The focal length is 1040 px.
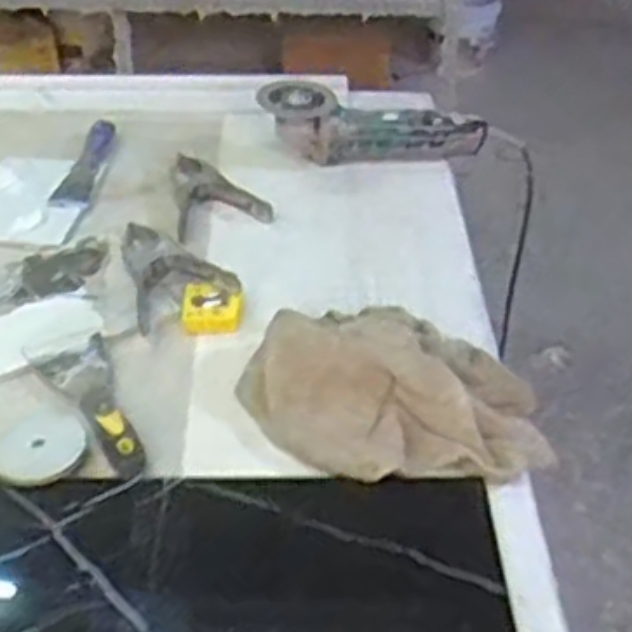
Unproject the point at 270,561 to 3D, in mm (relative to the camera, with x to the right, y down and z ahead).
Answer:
(-34, 183, 797)

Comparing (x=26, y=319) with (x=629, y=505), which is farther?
(x=629, y=505)

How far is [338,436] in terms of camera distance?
88.3 cm

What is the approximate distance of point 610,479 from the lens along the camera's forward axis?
2117 mm

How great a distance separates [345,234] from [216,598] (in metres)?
0.546

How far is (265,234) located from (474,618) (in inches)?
22.27

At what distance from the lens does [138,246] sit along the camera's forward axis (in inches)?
43.80

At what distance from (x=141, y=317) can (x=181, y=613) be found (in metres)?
0.361

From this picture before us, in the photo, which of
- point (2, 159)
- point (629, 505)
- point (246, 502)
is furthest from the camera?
point (629, 505)

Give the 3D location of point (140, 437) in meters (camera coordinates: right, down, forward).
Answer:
(-0.153, 0.106, 0.914)

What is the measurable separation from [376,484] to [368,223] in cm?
43.7

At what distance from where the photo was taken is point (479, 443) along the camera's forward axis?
87.7 centimetres

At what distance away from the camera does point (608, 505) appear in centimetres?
205.0

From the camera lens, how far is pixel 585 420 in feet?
7.382

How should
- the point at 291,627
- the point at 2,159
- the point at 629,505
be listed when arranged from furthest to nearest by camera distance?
the point at 629,505
the point at 2,159
the point at 291,627

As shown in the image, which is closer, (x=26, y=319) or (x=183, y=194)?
(x=26, y=319)

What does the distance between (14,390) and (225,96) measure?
0.553 m

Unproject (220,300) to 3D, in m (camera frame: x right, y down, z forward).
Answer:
(-0.097, -0.016, 1.050)

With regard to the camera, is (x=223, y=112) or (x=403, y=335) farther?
(x=223, y=112)

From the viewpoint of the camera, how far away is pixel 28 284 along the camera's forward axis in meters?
1.083

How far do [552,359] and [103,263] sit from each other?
153.5 cm

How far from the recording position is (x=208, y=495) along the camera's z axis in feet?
2.803

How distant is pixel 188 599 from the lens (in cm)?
76.9
